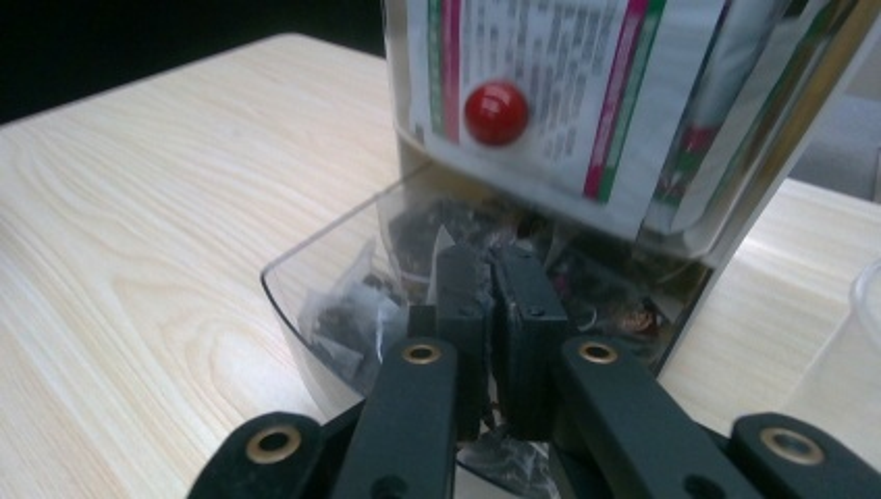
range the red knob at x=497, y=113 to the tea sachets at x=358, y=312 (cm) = 8
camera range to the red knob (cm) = 11
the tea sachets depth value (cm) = 15
